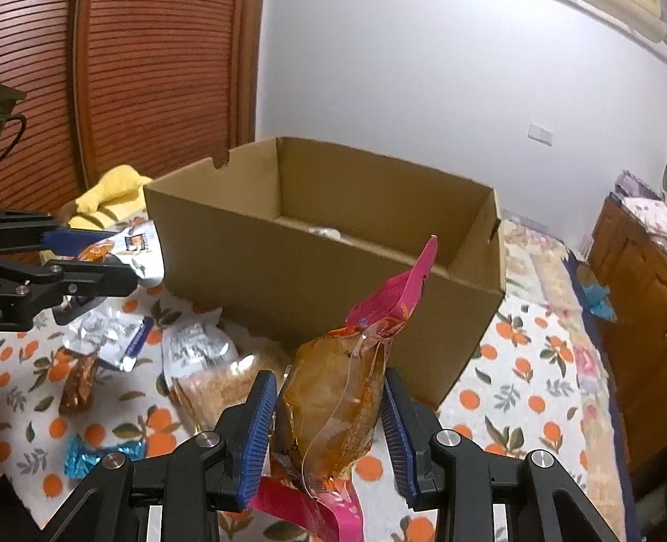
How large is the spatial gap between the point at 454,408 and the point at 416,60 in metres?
2.02

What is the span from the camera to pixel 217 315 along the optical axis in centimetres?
27.8

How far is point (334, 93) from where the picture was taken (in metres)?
1.93

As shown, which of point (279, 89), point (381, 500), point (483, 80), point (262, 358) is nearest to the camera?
point (381, 500)

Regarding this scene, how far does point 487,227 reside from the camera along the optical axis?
287mm

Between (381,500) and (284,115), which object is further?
(284,115)

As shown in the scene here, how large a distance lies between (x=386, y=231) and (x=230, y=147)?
108.3 cm

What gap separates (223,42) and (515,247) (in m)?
1.39

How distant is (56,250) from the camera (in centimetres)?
15.5

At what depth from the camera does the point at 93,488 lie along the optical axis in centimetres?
4.5

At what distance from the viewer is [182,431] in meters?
0.20

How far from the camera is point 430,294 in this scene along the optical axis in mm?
186

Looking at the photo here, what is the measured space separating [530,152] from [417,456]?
2133mm

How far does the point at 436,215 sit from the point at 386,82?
1789 millimetres

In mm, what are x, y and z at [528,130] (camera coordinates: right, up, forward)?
(1187, 879, 1573)

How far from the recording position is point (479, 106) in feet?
5.35

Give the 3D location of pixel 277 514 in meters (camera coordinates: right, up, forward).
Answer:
(-0.020, -0.090, 0.094)

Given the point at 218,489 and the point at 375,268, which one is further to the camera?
the point at 375,268

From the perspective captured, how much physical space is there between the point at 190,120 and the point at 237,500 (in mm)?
1217

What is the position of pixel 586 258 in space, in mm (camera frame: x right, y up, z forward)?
(1680, 122, 1660)

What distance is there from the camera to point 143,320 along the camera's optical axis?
27.6 centimetres

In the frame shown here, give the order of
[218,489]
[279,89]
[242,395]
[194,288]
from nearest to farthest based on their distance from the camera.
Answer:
[218,489], [242,395], [194,288], [279,89]

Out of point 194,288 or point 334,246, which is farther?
point 194,288
